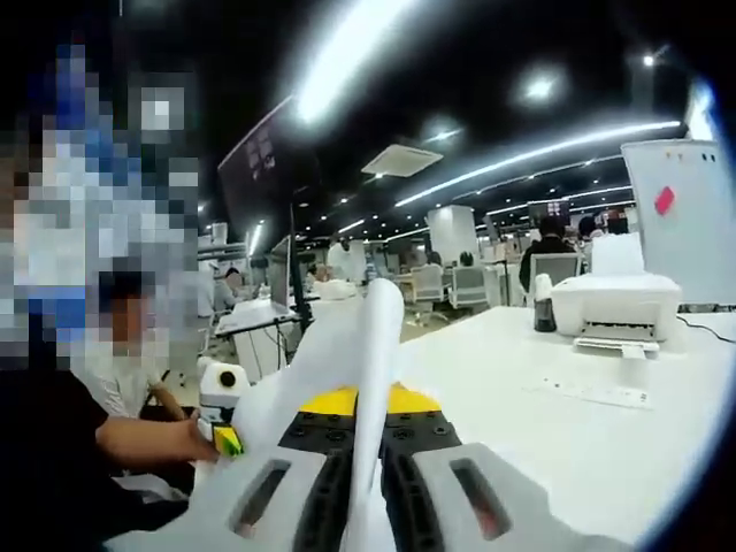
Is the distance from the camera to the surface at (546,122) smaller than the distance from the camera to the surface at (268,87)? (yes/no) No.
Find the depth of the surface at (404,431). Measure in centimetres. 7 cm.
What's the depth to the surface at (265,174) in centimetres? 75 cm.
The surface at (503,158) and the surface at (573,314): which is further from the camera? The surface at (503,158).
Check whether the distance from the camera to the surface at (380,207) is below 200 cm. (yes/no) No.
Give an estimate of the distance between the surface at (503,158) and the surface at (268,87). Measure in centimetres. 364 cm.
